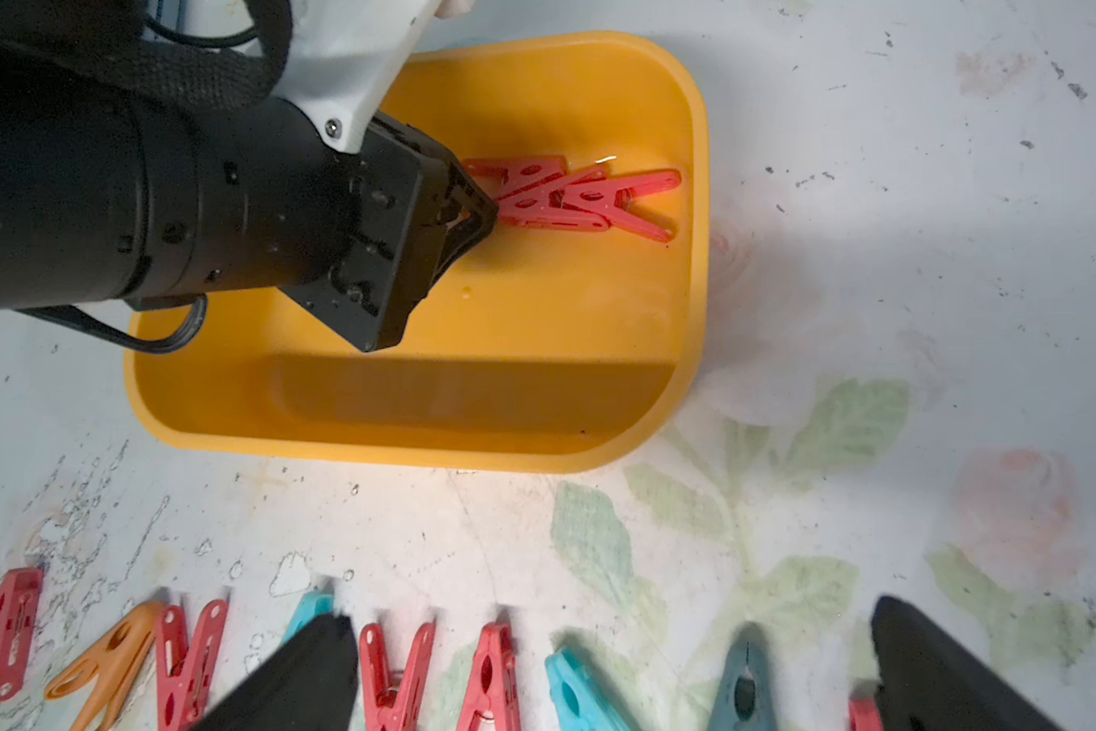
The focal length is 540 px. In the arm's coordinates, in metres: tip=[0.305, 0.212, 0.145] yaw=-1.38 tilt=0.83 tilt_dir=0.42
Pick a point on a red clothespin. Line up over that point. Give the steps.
Red clothespin: at (492, 679)
Going straight down, the gripper lands at: (681, 573)
Error right in the picture ≈ -0.079 m
Error up in the picture ≈ -0.040 m
Picture right, in the arm's axes = (cos(yaw), sin(yaw)) = (cos(-1.38), sin(-1.38)) = (0.190, -0.982)
Picture up, in the arm's axes = (-sin(yaw), cos(yaw)) = (0.982, 0.190)
Move = error right × picture right + error up × picture up = -0.079 × (0.190, -0.982) + (-0.040) × (0.982, 0.190) = (-0.054, 0.070) m
Target = tip + move = (0.305, 0.212) + (-0.054, 0.070) = (0.251, 0.282) m
Distance to move = √((-0.054)² + 0.070²) = 0.088 m
Already lined up (within 0.02 m)? 0.088 ≥ 0.02, so no
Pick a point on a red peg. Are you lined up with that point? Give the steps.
Red peg: at (184, 666)
Going straight down, the gripper lands at: (681, 573)
Error right in the picture ≈ -0.233 m
Error up in the picture ≈ -0.044 m
Picture right, in the arm's axes = (cos(yaw), sin(yaw)) = (cos(-1.38), sin(-1.38)) = (0.190, -0.982)
Picture up, in the arm's axes = (-sin(yaw), cos(yaw)) = (0.982, 0.190)
Move = error right × picture right + error up × picture up = -0.233 × (0.190, -0.982) + (-0.044) × (0.982, 0.190) = (-0.087, 0.220) m
Target = tip + move = (0.305, 0.212) + (-0.087, 0.220) = (0.218, 0.432) m
Distance to move = √((-0.087)² + 0.220²) = 0.237 m
Lined up (within 0.02 m)? 0.237 ≥ 0.02, so no
